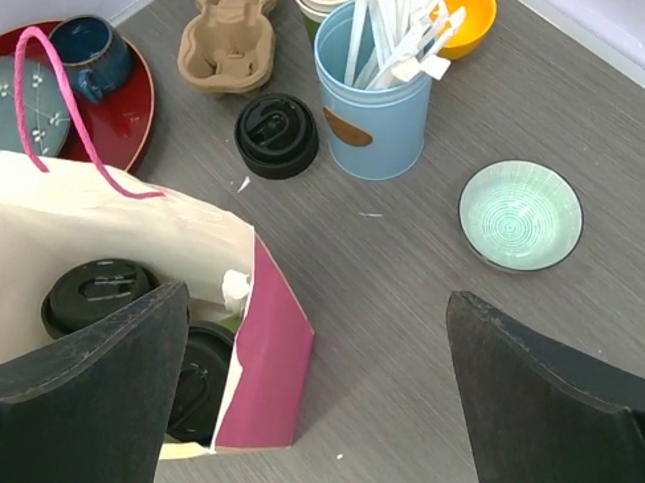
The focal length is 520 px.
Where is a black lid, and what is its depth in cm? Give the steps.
Position in the image: (277, 140)
Opposite edges: (263, 95), (290, 177)
Size in the image = √((290 − 263)² + (177 − 95)²) = 86 px
Actual size ≈ 9.3 cm
Distance = focal length × actual size / size in the image = 520 × 9.3 / 86 = 56.2 cm
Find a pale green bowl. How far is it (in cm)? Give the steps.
Position in the image: (522, 216)
Opposite edges: (460, 216), (583, 216)
Size in the image = 583 − 460 = 123 px
Actual size ≈ 11.0 cm
Distance = focal length × actual size / size in the image = 520 × 11.0 / 123 = 46.5 cm
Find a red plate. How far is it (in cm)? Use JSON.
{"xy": [118, 123], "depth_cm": 61.5}
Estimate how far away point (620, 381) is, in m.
0.080
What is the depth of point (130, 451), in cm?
10.7
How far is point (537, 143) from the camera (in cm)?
56.4
